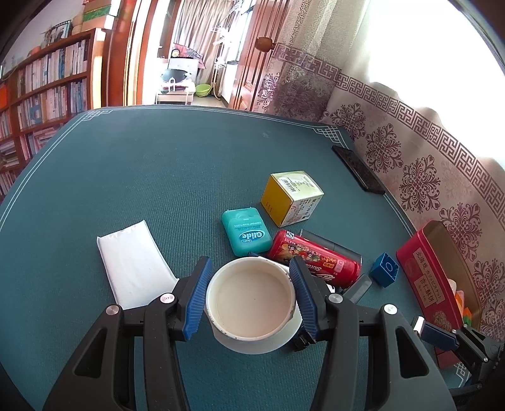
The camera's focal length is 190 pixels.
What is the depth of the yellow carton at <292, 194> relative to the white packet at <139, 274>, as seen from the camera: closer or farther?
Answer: farther
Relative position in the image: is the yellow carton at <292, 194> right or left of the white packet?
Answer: right
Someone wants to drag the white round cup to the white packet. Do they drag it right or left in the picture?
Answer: left
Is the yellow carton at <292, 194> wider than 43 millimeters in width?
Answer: yes
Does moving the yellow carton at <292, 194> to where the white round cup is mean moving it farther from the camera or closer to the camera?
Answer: closer
